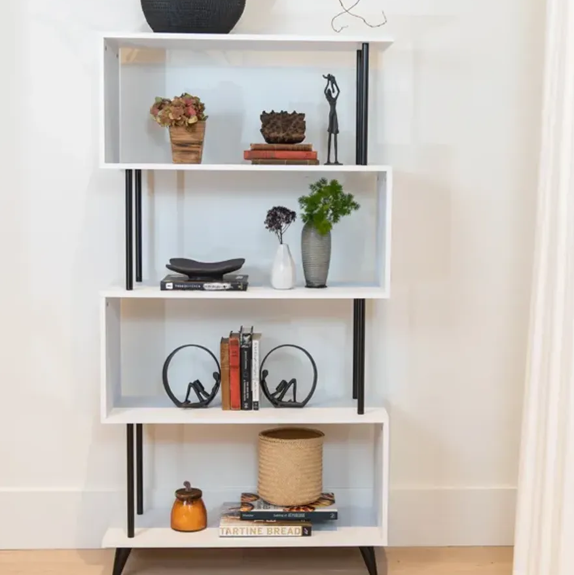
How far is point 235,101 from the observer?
8.28 feet

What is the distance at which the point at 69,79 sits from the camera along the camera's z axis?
2.48 m

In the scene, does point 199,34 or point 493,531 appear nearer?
point 199,34

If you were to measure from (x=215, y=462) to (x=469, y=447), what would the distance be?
0.75 meters

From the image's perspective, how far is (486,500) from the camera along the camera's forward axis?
8.73 ft

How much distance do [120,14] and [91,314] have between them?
2.80ft

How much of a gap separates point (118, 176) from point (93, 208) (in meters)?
0.11

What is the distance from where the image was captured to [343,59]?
2.52 meters

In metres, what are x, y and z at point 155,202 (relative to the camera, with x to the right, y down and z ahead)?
(-0.38, -0.24, 2.53)

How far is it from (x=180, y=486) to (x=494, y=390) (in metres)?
0.96

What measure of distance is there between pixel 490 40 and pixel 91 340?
143 centimetres

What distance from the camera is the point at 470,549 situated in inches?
104

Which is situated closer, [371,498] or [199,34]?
[199,34]

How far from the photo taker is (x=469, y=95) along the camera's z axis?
2.55 metres

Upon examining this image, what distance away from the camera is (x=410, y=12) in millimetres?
2514

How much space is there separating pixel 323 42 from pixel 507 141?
63 cm

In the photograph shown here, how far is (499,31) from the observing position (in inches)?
99.7

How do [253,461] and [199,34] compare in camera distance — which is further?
[253,461]

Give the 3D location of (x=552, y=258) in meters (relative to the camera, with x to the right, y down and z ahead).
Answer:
(0.60, -0.07, 2.03)

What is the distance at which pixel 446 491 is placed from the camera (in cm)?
265

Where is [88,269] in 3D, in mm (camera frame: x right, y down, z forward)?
(-569, -52, 2542)
